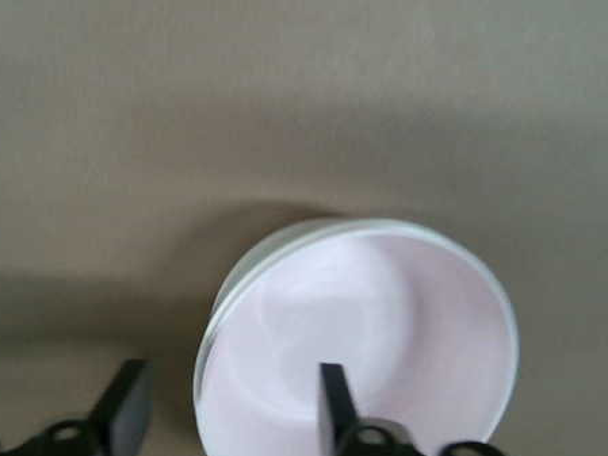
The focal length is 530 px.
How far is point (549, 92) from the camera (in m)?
0.217
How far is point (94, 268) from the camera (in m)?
0.197
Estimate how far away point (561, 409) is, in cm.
26.0
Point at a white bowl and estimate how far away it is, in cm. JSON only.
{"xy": [383, 299], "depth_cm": 21.0}
